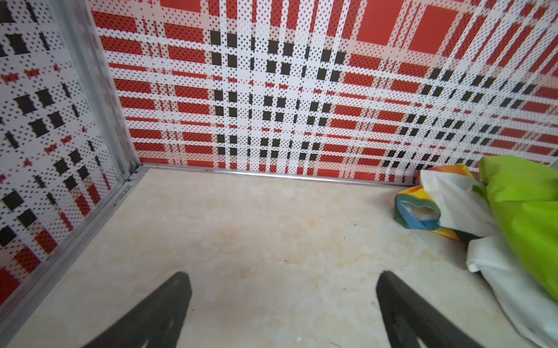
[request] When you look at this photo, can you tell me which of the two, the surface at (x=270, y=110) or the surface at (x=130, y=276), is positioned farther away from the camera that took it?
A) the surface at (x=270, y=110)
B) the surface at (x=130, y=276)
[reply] A) the surface at (x=270, y=110)
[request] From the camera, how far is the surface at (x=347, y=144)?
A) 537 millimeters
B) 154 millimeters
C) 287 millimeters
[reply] A) 537 millimeters
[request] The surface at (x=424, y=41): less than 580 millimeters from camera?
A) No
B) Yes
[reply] B) Yes
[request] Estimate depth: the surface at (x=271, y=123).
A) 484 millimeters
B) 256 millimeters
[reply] A) 484 millimeters
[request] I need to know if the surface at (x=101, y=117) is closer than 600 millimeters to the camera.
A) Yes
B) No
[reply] A) Yes
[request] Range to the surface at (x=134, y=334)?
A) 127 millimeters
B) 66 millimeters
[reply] B) 66 millimeters
